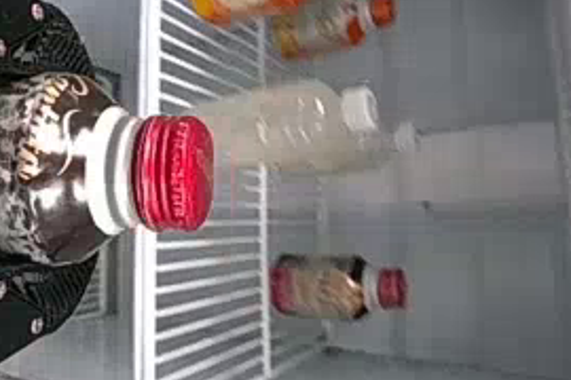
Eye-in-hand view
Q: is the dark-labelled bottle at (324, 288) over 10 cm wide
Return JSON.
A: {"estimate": false}
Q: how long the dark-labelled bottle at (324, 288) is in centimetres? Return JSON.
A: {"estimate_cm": 13.2}
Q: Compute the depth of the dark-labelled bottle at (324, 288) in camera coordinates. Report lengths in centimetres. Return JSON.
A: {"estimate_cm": 43.7}
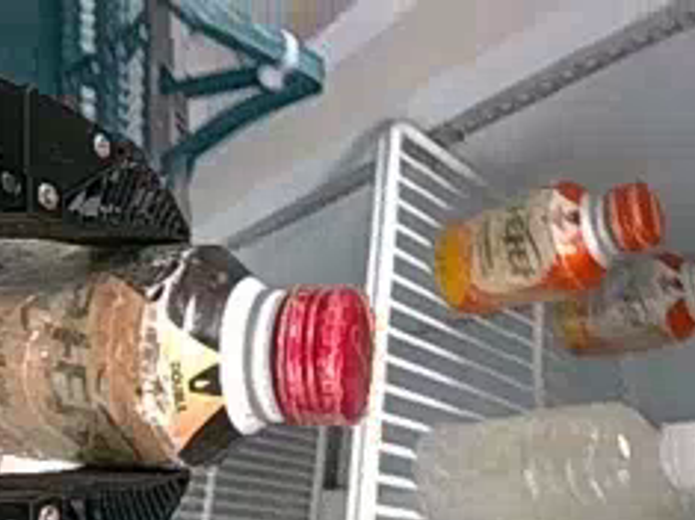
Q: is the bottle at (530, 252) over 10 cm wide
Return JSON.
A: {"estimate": false}
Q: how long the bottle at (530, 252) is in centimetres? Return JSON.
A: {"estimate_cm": 13.3}
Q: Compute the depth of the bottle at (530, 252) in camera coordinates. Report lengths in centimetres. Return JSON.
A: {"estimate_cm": 35.8}
